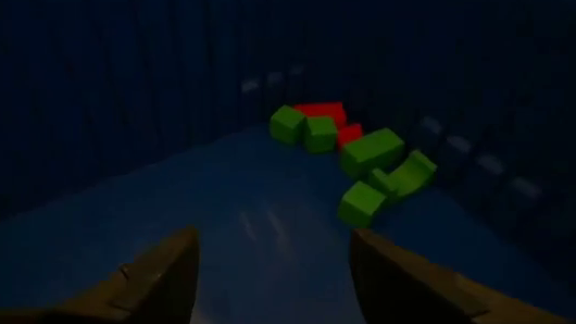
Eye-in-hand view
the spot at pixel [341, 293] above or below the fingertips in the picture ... Below
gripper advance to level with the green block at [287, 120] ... 303 mm
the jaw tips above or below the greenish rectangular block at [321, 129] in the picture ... Below
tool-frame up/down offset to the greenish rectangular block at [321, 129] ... Down by 27 mm
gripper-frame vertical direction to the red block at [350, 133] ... Down
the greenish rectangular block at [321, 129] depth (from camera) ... 390 mm
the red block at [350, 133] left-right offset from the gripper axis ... Right by 117 mm
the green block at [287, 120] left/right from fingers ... Right by 44 mm
